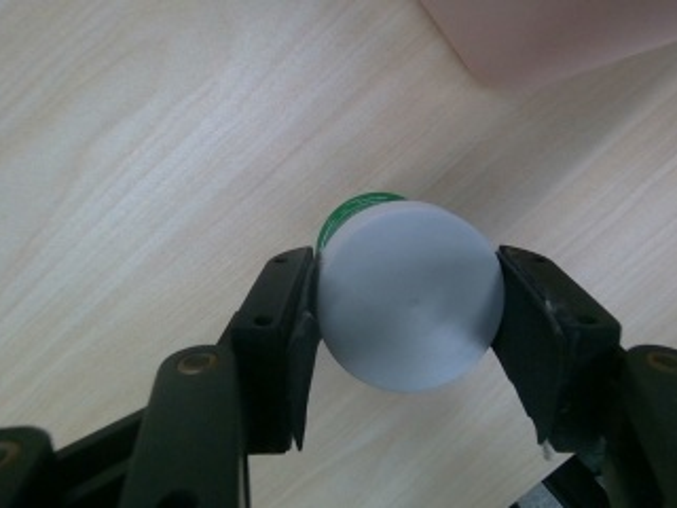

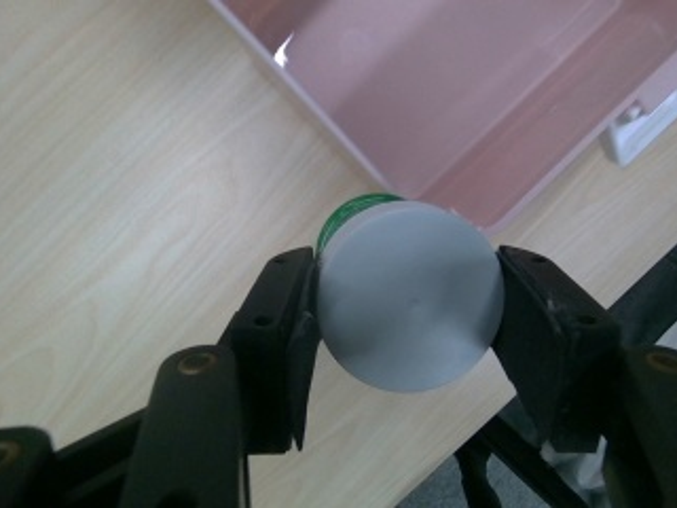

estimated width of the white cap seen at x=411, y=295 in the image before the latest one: 39 mm
